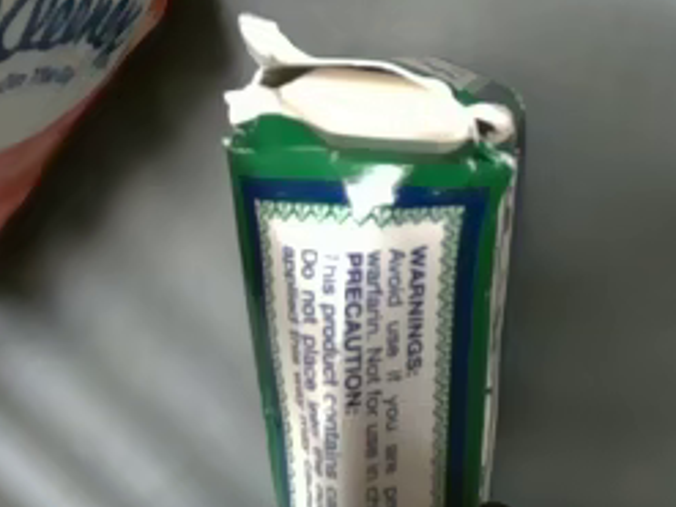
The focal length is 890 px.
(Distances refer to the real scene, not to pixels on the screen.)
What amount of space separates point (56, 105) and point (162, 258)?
0.028 metres

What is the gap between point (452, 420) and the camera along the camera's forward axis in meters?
0.071

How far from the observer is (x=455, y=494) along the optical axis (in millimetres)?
74

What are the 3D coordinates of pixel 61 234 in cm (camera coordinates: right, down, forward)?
(-3.5, -0.2, 11.5)

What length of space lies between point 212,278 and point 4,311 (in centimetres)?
2.9

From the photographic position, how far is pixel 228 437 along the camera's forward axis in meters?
0.118

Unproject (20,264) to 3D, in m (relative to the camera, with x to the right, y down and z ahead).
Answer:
(-0.040, 0.001, 0.116)

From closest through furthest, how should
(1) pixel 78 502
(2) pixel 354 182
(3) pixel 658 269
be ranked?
(2) pixel 354 182, (3) pixel 658 269, (1) pixel 78 502

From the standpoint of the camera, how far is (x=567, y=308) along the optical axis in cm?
10.7

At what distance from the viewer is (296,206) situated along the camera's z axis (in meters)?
0.065

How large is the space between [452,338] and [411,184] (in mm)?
13

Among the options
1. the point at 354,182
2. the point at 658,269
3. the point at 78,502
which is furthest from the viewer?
the point at 78,502

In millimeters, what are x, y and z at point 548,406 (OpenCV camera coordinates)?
(27, 19, 110)

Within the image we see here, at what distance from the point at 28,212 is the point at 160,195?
17 mm

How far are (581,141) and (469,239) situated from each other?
43mm

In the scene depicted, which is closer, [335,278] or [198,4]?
[335,278]

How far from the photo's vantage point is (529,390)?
110 mm

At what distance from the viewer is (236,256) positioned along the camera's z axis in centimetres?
11.2

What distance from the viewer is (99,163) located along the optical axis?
0.365 feet

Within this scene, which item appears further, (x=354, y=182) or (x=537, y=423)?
(x=537, y=423)

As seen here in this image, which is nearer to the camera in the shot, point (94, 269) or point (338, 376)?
point (338, 376)

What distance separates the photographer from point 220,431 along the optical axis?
4.67 inches
